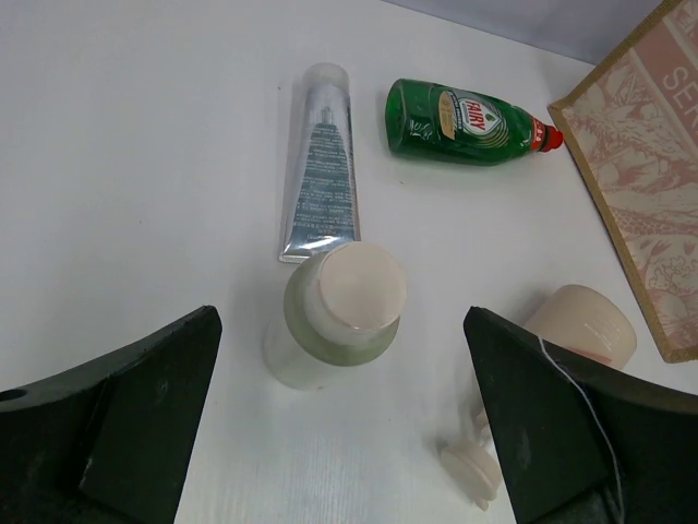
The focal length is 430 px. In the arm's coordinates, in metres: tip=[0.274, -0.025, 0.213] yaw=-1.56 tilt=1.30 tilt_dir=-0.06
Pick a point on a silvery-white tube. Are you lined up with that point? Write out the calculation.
Silvery-white tube: at (321, 221)
Where the gripper would land if lowered vertically: (278, 395)
Gap right in the picture ≈ 0.024 m
Gap up in the picture ≈ 0.148 m
Picture right, in the arm's axes = (cos(yaw), sin(yaw)) = (cos(-1.56), sin(-1.56)) = (0.011, -1.000)
Picture up, in the arm's axes = (-sin(yaw), cos(yaw)) = (1.000, 0.011)
Move = gap right * picture right + gap up * picture up = 0.024 * (0.011, -1.000) + 0.148 * (1.000, 0.011) = (0.148, -0.022) m
Goal = tip + move = (0.274, -0.025) + (0.148, -0.022) = (0.422, -0.047) m
Length of the move = sqrt(0.148^2 + (-0.022)^2) = 0.150 m
Lined up (within 0.02 m)? 0.150 >= 0.02, so no
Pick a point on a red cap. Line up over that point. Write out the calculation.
Red cap: at (556, 139)
Where the gripper would land if lowered vertically: (278, 395)
Gap right in the picture ≈ 0.284 m
Gap up in the picture ≈ 0.287 m
Picture right, in the arm's axes = (cos(yaw), sin(yaw)) = (cos(-1.56), sin(-1.56)) = (0.011, -1.000)
Picture up, in the arm's axes = (-sin(yaw), cos(yaw)) = (1.000, 0.011)
Move = gap right * picture right + gap up * picture up = 0.284 * (0.011, -1.000) + 0.287 * (1.000, 0.011) = (0.290, -0.281) m
Goal = tip + move = (0.274, -0.025) + (0.290, -0.281) = (0.564, -0.306) m
Length of the move = sqrt(0.290^2 + (-0.281)^2) = 0.404 m
Lined up before the move (within 0.02 m)? 0.404 >= 0.02, so no
